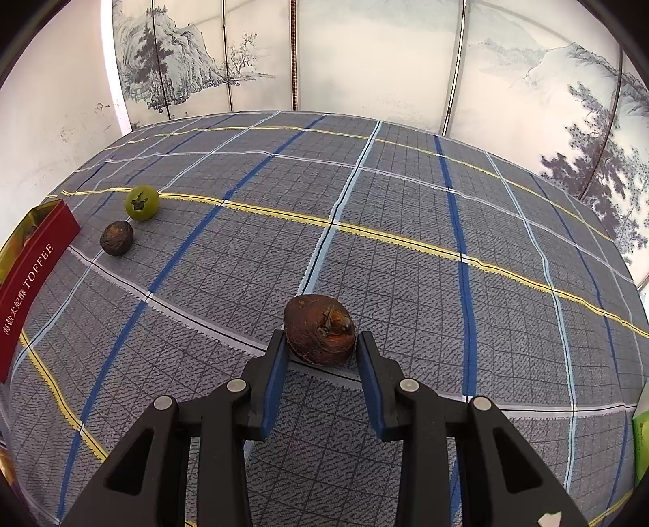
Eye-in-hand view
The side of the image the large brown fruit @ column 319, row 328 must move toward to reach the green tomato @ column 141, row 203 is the left.
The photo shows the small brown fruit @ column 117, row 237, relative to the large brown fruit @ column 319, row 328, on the left.
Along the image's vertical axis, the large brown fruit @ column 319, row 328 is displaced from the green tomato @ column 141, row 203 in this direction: down.
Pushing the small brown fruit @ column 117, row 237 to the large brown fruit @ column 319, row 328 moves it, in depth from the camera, closer
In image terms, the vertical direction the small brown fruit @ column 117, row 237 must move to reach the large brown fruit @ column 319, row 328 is down.
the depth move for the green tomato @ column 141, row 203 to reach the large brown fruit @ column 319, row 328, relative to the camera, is closer
